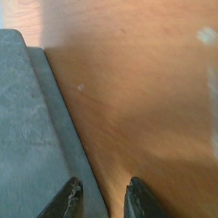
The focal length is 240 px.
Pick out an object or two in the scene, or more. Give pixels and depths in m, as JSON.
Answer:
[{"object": "table", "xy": [181, 82], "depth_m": 0.069}]

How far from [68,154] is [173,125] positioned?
79mm

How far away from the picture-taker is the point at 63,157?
0.115 meters

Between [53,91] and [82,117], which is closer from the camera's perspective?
[82,117]

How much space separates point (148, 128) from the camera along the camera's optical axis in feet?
0.279

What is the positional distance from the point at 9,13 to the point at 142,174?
38.4 cm

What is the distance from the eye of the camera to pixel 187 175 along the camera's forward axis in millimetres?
71

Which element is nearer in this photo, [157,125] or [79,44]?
[157,125]

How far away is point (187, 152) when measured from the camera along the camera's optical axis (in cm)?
7.0

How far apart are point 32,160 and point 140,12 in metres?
0.078

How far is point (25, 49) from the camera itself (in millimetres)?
164

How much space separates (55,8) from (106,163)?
11.3cm

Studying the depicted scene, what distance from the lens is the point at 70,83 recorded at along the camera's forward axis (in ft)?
0.502

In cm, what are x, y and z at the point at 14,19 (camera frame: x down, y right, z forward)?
(-13.1, -13.8, 34.0)

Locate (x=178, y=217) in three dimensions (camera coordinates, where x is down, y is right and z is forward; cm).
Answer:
(3.4, 2.2, 7.7)

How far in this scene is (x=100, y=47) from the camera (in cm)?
11.1

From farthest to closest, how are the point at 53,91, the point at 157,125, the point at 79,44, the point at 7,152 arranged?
1. the point at 53,91
2. the point at 79,44
3. the point at 7,152
4. the point at 157,125

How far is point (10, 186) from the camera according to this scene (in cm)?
9.8
